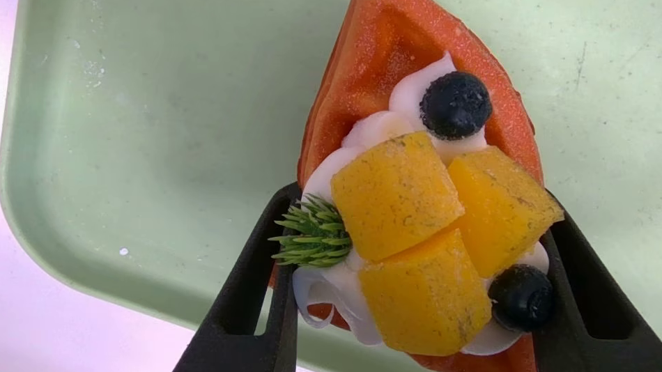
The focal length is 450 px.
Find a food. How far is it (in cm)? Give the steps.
Location: (409, 63)
Edges: (407, 350), (451, 15)
Apparent span = sqrt((451 - 407)^2 + (350 - 15)^2) = 338 px
Real span ≈ 7.5 cm
Distance from the camera = focal length * real span / apparent span = 450 * 7.5 / 338 = 10.0 cm
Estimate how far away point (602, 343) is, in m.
0.082
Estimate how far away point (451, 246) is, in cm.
8.5
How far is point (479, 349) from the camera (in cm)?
10.0
